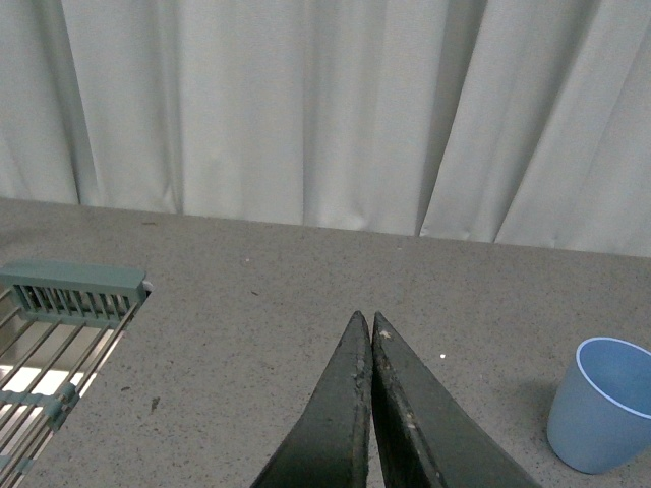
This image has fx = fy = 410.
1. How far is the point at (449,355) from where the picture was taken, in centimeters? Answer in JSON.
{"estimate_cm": 46.0}
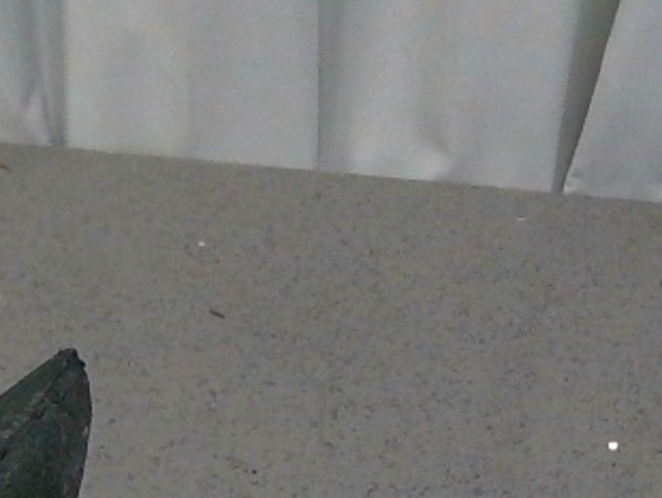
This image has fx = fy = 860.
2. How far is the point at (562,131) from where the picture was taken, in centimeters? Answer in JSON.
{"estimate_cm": 65.5}
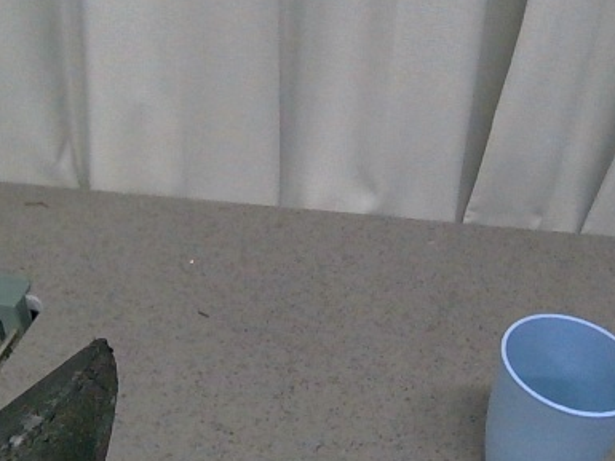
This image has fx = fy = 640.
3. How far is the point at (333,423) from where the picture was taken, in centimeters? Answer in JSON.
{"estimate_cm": 43.5}
